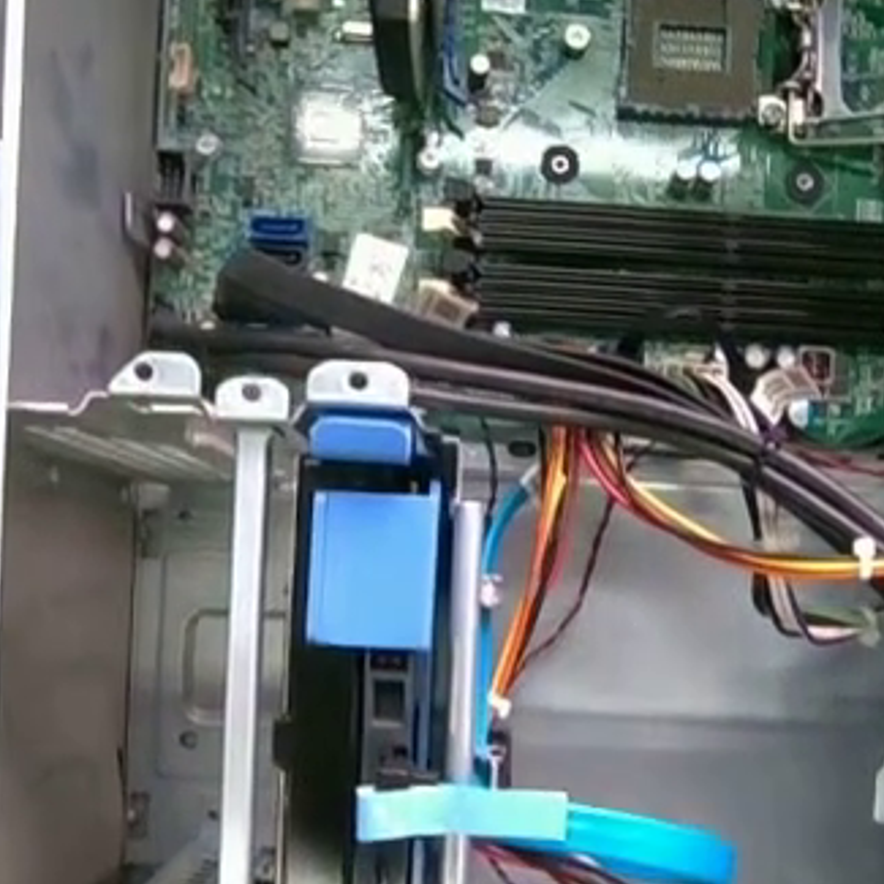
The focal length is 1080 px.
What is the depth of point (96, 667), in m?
0.297
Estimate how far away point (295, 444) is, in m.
0.200
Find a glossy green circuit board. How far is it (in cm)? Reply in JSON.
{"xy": [276, 123], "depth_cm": 31.9}
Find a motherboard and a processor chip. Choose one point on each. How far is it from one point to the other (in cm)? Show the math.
Motherboard: at (518, 134), depth ≈ 32.2 cm
Processor chip: at (686, 34), depth ≈ 32.2 cm
Gap across the image ≈ 6.0 cm
Depth gap = 32.2 - 32.2 = 0.0 cm
Distance = √(gap across the image² + depth gap²) = √(6.0² + 0.0²) = 6.0 cm
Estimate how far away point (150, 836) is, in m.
0.333
